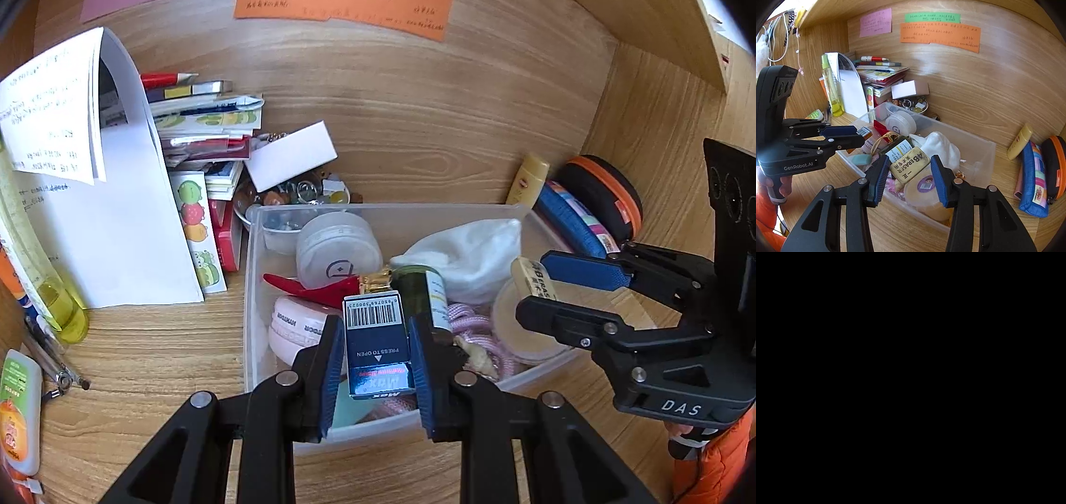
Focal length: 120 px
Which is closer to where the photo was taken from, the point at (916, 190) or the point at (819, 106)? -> the point at (916, 190)
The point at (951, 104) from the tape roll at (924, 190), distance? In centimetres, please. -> 24.2 centimetres
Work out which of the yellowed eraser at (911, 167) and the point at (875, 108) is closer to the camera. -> the yellowed eraser at (911, 167)
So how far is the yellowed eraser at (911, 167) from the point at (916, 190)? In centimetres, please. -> 4.2 centimetres
